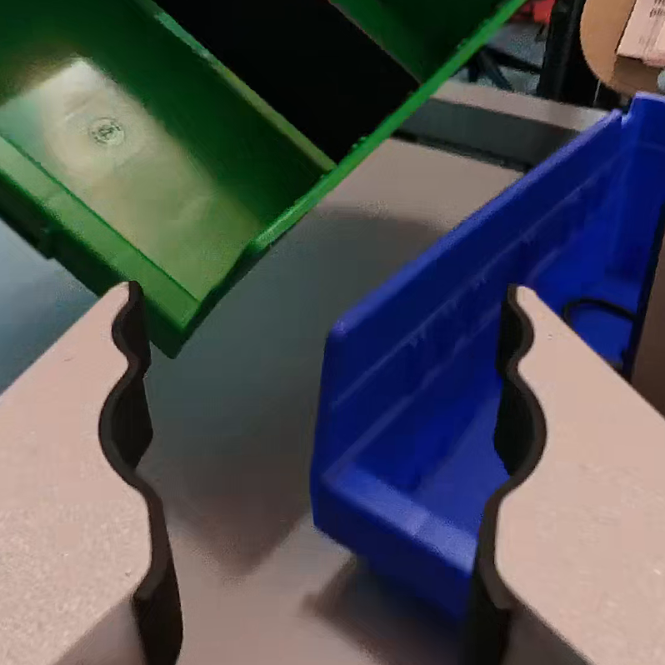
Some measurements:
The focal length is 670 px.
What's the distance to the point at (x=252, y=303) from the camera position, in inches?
15.4 in.

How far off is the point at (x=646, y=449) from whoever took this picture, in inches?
3.5 in.

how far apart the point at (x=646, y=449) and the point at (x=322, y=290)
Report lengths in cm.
32.1 cm.

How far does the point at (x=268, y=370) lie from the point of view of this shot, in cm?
34.4 cm.

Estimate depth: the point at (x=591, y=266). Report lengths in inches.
15.4 in.

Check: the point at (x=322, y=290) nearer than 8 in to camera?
No.

